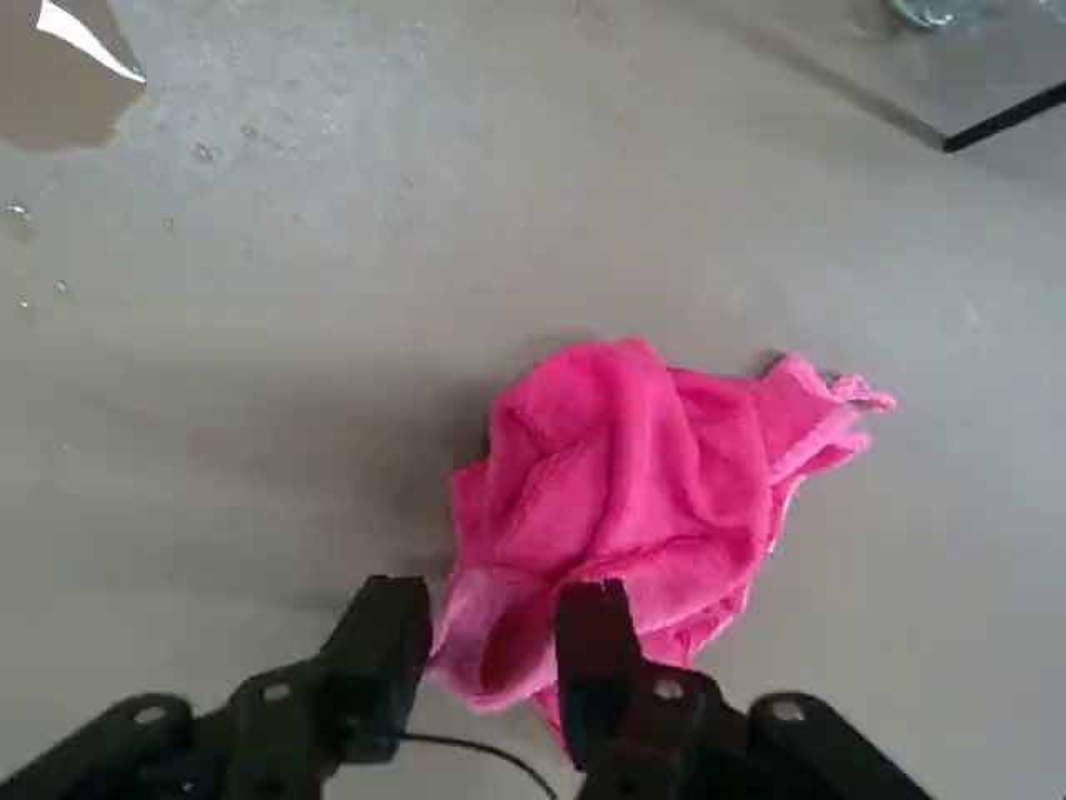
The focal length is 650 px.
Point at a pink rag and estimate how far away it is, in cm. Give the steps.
Location: (638, 470)
Edge pixels: (470, 703), (715, 377)
Span in pixels = sqrt((715 - 470)**2 + (703 - 377)**2) = 408 px
Real span ~ 11.5 cm
Depth = focal length * real span / span in pixels = 650 * 11.5 / 408 = 18.3 cm
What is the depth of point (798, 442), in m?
0.20
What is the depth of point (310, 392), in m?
0.18
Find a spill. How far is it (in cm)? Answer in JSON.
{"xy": [17, 215], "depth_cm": 15.8}
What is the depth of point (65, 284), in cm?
16.4
